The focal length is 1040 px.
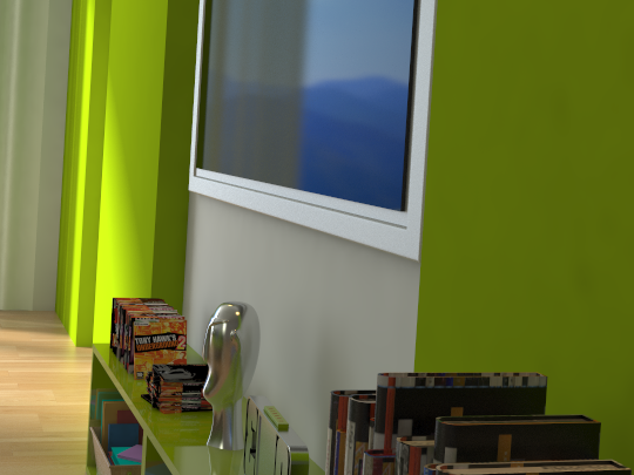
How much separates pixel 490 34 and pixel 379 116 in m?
0.49

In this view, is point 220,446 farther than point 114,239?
No

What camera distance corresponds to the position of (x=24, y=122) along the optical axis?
17.2 ft

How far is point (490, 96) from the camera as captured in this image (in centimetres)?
129

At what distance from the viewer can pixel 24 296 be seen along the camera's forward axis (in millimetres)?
5341

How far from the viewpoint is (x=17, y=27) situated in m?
5.16

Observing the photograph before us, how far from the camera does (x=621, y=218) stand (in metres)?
1.06

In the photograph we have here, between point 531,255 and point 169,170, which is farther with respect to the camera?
point 169,170

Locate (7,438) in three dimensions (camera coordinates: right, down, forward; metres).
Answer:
(-0.99, 0.64, 3.31)

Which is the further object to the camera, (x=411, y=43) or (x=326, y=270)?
(x=326, y=270)

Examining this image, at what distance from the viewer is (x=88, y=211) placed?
4.66m

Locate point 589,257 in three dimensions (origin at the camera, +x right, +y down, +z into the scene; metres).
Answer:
(0.28, 0.02, 1.10)

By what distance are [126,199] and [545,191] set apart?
262 centimetres

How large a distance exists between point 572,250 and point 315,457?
3.61 feet

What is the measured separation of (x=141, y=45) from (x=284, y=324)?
1.52 meters

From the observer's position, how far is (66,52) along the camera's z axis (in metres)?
5.40

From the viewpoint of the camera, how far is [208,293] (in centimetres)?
292

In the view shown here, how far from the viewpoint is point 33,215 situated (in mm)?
5299

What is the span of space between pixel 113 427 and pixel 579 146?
212cm

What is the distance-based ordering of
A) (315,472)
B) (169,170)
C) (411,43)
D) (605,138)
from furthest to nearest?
(169,170) > (315,472) > (411,43) > (605,138)

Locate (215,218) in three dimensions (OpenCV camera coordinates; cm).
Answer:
(-28, -5, 288)

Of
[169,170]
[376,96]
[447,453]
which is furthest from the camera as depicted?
[169,170]

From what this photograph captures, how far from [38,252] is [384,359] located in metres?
3.99
